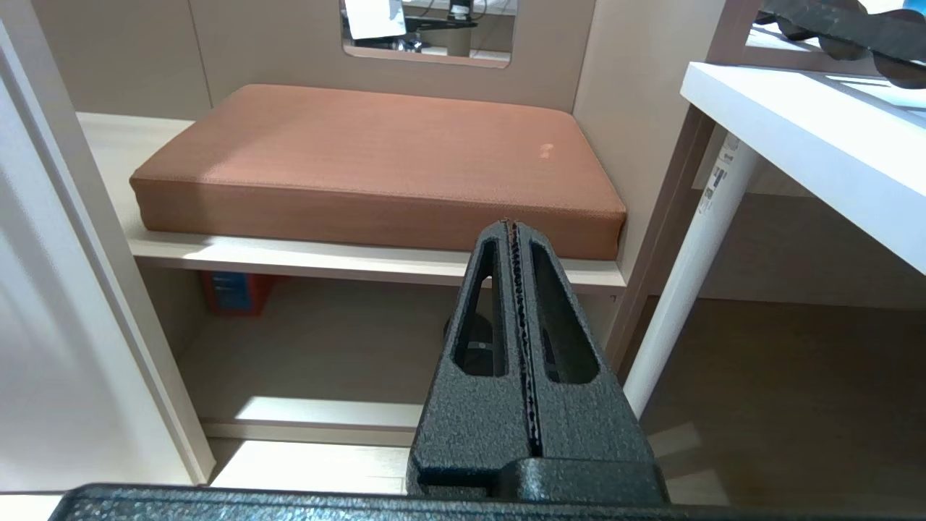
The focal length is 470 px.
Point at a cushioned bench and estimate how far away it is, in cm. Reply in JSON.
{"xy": [377, 155], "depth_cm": 70.1}
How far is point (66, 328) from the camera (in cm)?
56.3
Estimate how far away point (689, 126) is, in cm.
50.7
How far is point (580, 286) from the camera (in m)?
0.640
